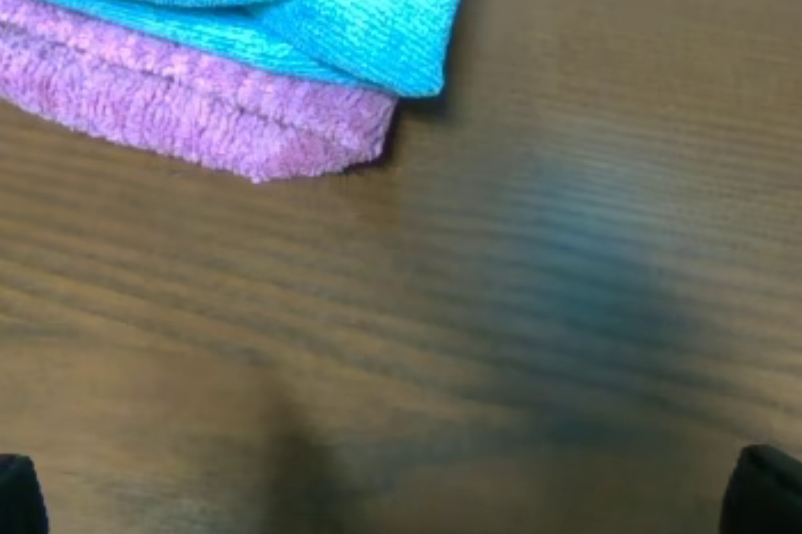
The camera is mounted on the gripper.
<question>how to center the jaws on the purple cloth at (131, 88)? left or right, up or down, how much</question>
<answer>2.7 inches to the left, 0.5 inches up.</answer>
